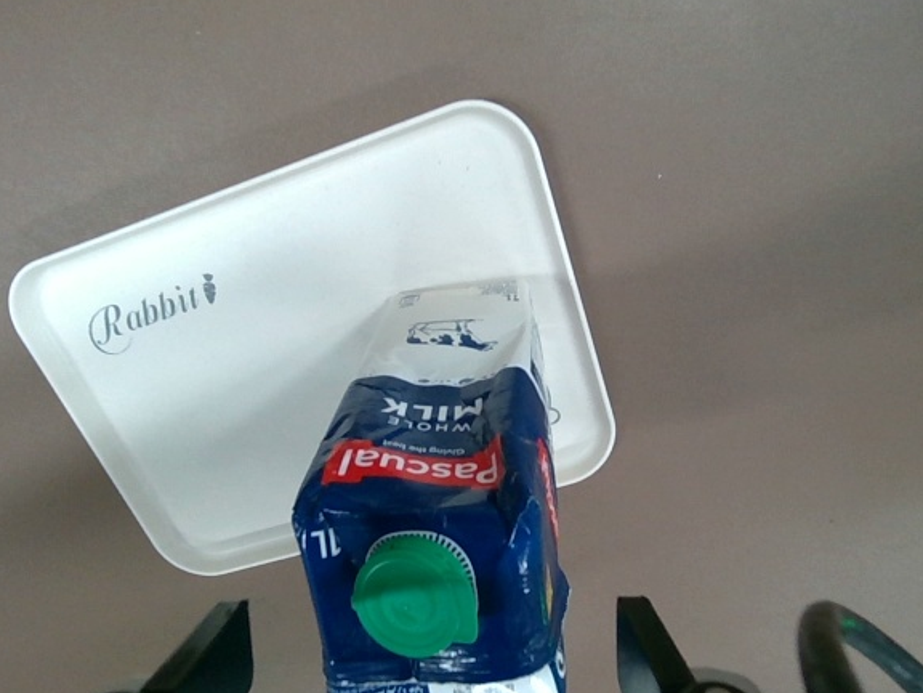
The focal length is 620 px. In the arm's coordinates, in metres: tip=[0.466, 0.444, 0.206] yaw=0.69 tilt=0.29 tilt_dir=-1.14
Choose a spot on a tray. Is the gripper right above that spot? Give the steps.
Tray: pixel (229, 397)
Spot straight below the gripper: (434, 608)
Offset right in the image ≈ -0.148 m
Offset up in the image ≈ -0.030 m, after correcting for the viewing angle (in raw pixels, the point is above the landing spot)
Image right, in the arm's axes = (cos(yaw), sin(yaw)) = (cos(0.69), sin(0.69)) = (0.771, 0.637)
Image up, in the arm's axes = (-sin(yaw), cos(yaw)) = (-0.637, 0.771)
Move = offset right × image right + offset up × image up = -0.148 × (0.771, 0.637) + (-0.030) × (-0.637, 0.771) = (-0.095, -0.117) m
New position = tip + move = (0.466, 0.444) + (-0.095, -0.117) = (0.371, 0.327) m
Distance to move = √((-0.095)² + (-0.117)²) = 0.151 m
Lined up (within 0.02 m)? 0.151 ≥ 0.02, so no
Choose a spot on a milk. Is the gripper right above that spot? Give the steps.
Milk: pixel (438, 543)
Spot straight below the gripper: (434, 608)
Offset right in the image ≈ 0.001 m
Offset up in the image ≈ 0.016 m
Image right, in the arm's axes = (cos(yaw), sin(yaw)) = (cos(0.69), sin(0.69)) = (0.771, 0.637)
Image up, in the arm's axes = (-sin(yaw), cos(yaw)) = (-0.637, 0.771)
Move = offset right × image right + offset up × image up = 0.001 × (0.771, 0.637) + 0.016 × (-0.637, 0.771) = (-0.009, 0.013) m
New position = tip + move = (0.466, 0.444) + (-0.009, 0.013) = (0.457, 0.457) m
Distance to move = √((-0.009)² + 0.013²) = 0.016 m
Lined up (within 0.02 m)? 0.016 < 0.02, so yes
